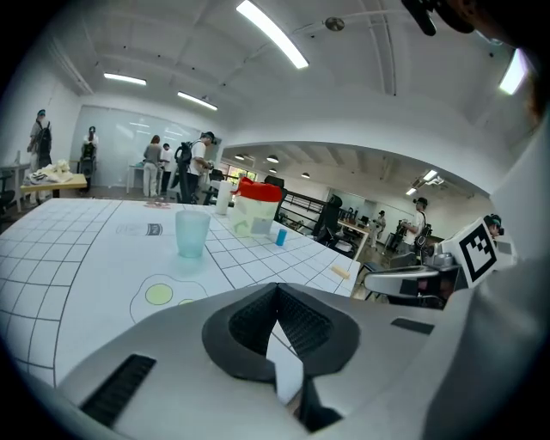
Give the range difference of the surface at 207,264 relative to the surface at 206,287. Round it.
6cm.
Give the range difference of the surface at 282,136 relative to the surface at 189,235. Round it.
266cm.
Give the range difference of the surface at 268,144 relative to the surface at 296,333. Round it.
332cm.
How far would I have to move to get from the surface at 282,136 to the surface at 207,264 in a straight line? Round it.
346cm.
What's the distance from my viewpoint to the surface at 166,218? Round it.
40cm.
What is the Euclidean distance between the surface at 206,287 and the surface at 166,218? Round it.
36cm.
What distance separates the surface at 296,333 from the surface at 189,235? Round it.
28cm.
